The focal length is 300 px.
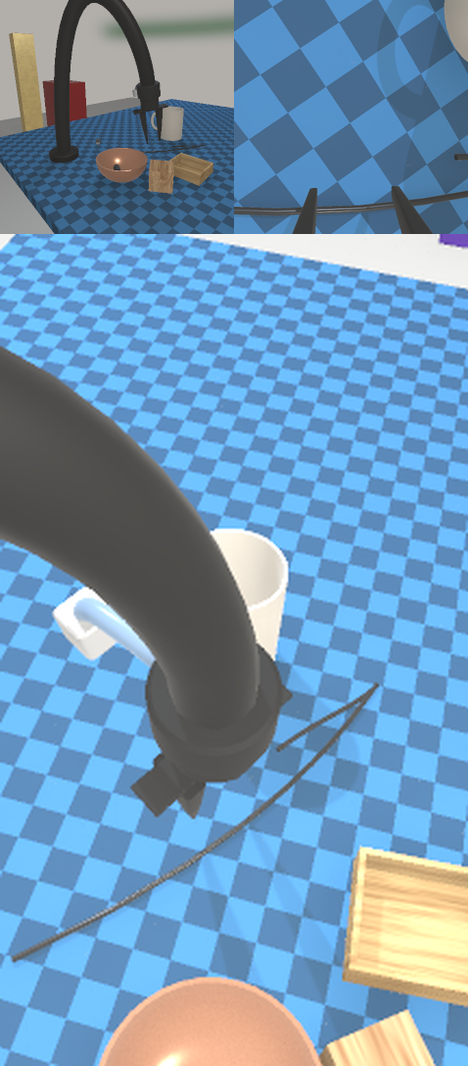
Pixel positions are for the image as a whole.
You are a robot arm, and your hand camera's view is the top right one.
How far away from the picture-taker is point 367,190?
0.615 ft

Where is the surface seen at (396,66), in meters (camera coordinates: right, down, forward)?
(0.027, -0.030, 0.174)

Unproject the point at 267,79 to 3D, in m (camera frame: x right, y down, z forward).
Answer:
(-0.046, -0.021, 0.159)

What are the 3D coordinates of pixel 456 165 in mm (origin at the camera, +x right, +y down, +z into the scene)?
(68, 31, 198)

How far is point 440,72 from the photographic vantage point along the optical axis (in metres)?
0.181

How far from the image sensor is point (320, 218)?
18.4cm

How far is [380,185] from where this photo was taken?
0.620ft

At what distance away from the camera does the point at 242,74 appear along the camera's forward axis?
0.510ft

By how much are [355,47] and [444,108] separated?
0.224 ft

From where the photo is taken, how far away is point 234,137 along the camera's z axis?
0.162 m

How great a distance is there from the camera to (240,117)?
160 mm

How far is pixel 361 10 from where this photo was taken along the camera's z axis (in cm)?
16.2

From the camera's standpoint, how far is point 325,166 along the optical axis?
0.583 feet
